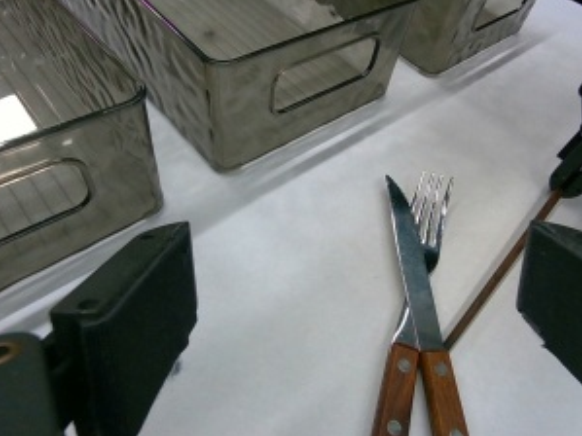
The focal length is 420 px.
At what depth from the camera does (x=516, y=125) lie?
12.19 inches

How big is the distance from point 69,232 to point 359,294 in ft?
0.460

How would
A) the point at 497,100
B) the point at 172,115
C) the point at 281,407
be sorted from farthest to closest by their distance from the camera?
the point at 497,100 > the point at 172,115 > the point at 281,407

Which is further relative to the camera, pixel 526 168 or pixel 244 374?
pixel 526 168

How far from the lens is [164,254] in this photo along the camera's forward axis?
85mm

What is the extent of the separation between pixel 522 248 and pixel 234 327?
17.2cm

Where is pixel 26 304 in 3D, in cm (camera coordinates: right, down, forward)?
(-11.8, 3.9, 19.8)

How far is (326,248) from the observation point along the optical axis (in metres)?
0.230

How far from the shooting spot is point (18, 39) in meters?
0.309

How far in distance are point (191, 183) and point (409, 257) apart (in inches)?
5.10

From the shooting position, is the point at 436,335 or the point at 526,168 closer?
the point at 436,335

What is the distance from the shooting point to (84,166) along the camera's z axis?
0.180 meters

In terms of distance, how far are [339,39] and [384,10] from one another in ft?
0.117

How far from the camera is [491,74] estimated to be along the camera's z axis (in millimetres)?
347

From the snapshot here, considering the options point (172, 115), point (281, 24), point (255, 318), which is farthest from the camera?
point (281, 24)

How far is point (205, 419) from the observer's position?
0.175 meters

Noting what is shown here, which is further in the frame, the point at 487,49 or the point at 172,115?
the point at 487,49

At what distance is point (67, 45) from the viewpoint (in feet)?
0.769

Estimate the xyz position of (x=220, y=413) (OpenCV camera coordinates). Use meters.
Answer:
(-0.028, 0.081, 0.177)

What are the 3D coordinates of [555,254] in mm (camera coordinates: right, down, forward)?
(54, 7, 81)

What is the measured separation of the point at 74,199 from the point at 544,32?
445 mm

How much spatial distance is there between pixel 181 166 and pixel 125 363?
0.197 metres

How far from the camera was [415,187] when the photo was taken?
0.861 feet
